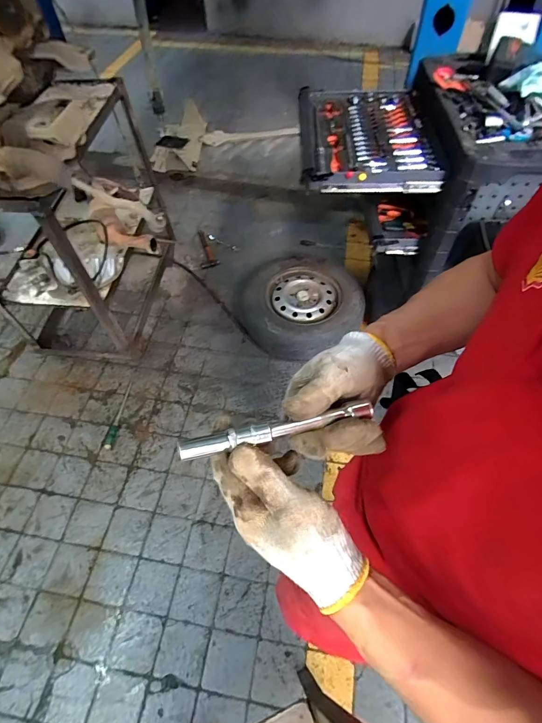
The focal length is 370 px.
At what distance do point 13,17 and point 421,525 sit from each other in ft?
5.833

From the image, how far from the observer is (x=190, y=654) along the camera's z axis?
1.182 m

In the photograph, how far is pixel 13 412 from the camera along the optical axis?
166.5 centimetres

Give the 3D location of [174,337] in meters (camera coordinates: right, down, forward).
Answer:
(-0.491, -0.121, 1.881)

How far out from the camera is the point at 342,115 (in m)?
1.304

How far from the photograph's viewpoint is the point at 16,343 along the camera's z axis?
1878mm

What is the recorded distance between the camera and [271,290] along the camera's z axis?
6.007 feet

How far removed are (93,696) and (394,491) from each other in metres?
1.330

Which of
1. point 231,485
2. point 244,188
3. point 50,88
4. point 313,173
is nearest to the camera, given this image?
point 231,485

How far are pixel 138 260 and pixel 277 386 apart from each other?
1.098 m

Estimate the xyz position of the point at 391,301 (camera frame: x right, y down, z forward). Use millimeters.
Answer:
(584, -293, 1791)

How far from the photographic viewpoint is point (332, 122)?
128.5cm

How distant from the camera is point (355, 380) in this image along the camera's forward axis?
1.182 feet

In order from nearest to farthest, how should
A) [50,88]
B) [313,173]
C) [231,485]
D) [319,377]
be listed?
[231,485] < [319,377] < [313,173] < [50,88]

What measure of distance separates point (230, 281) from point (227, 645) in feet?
5.383

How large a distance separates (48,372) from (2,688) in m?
1.159

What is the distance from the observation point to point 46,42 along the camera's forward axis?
4.358ft

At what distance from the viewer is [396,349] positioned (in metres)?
0.422

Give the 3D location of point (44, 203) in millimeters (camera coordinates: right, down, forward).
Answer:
(-649, -452, 1066)

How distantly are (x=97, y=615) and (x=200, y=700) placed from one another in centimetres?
43.2

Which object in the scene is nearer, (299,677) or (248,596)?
(299,677)

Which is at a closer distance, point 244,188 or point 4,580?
point 4,580
